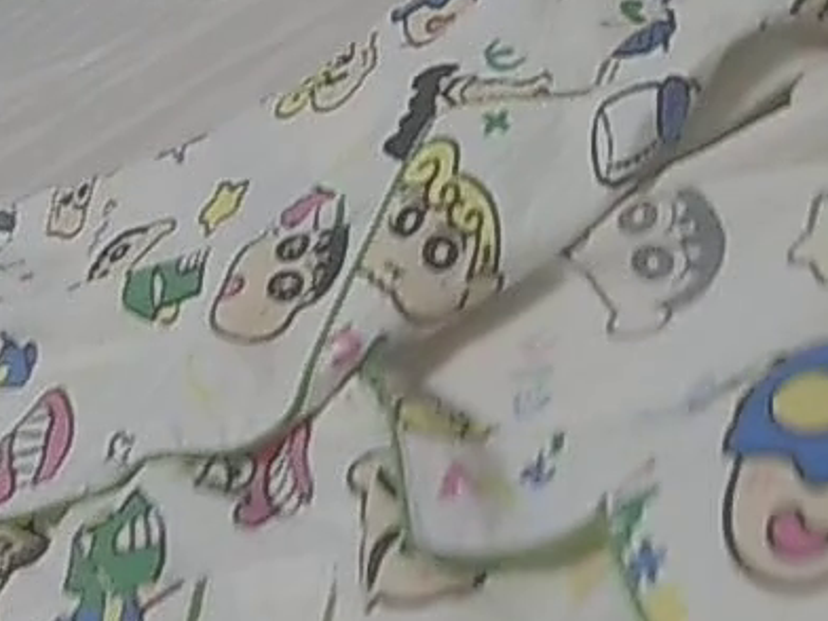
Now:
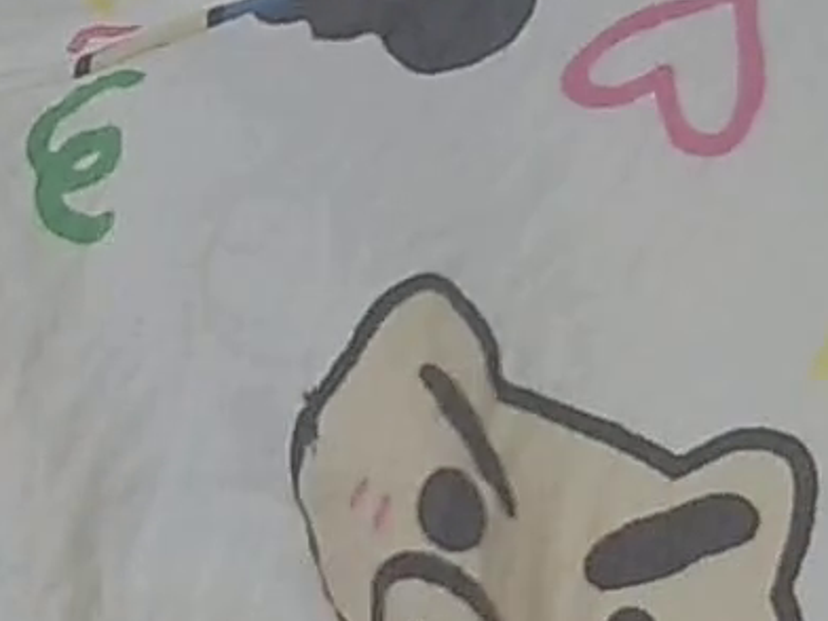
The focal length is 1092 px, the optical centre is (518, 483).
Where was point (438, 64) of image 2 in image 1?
out of view
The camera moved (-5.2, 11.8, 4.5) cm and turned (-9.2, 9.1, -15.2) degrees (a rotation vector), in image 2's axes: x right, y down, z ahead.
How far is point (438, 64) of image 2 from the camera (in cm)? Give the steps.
In image 1: out of view, so can't triangulate
Depth by eye ≈ 10.9 cm
